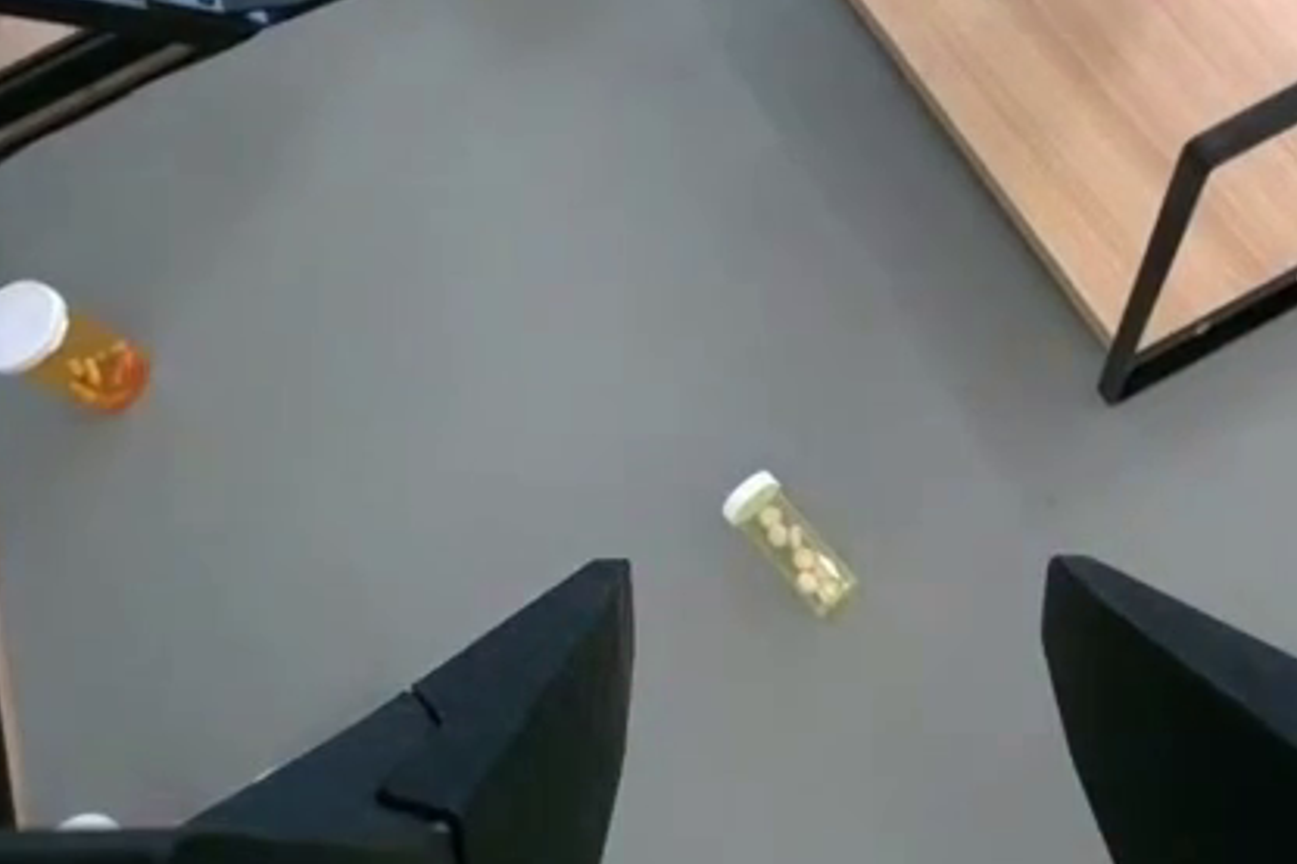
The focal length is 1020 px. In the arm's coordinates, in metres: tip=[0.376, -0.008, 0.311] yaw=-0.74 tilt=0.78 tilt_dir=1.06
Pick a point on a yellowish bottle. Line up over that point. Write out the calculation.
Yellowish bottle: pixel (762, 513)
Where the gripper would land: (967, 792)
Error right in the picture ≈ -0.078 m
Error up in the picture ≈ 0.112 m
Picture right, in the arm's axes = (cos(yaw), sin(yaw)) = (cos(-0.74), sin(-0.74)) = (0.738, -0.674)
Picture up, in the arm's axes = (-sin(yaw), cos(yaw)) = (0.674, 0.738)
Move = error right × picture right + error up × picture up = -0.078 × (0.738, -0.674) + 0.112 × (0.674, 0.738) = (0.018, 0.135) m
Target = tip + move = (0.376, -0.008) + (0.018, 0.135) = (0.394, 0.127) m
Distance to move = √(0.018² + 0.135²) = 0.136 m
Already lined up (within 0.02 m)? 0.136 ≥ 0.02, so no
